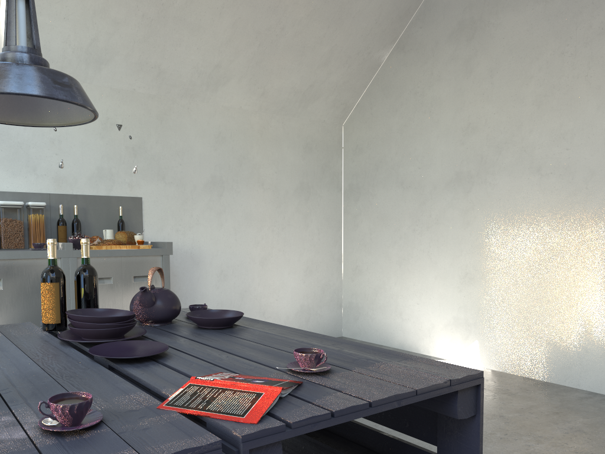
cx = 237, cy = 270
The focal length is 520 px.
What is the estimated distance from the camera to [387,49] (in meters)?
5.10

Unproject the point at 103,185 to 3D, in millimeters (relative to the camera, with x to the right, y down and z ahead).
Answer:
(-1102, -700, 4249)

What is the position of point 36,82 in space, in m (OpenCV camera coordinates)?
(-0.53, -0.50, 1.38)

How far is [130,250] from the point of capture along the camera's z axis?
381 cm

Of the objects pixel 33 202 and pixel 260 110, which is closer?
pixel 33 202

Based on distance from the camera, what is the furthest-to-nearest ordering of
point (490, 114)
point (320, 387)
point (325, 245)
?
point (325, 245) → point (490, 114) → point (320, 387)

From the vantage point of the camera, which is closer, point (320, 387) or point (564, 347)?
point (320, 387)

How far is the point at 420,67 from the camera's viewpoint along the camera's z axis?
486 centimetres

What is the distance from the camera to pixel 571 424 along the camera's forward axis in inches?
124

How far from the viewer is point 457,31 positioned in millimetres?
4526

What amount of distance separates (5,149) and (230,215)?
2027mm

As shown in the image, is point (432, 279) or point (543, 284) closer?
point (543, 284)

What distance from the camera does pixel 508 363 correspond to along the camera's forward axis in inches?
169

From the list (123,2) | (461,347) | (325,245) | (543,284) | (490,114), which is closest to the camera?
(123,2)

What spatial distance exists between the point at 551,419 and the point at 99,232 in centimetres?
347

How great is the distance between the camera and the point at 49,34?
3.72 metres

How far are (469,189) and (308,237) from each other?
1.66m

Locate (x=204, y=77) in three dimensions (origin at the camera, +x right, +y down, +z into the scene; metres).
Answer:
(-0.28, -1.69, 4.51)

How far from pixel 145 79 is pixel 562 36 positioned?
3220mm

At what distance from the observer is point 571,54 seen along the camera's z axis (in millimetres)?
3790

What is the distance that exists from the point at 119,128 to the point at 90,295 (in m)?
2.65

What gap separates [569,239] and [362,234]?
2.05m

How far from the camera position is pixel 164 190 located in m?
4.55
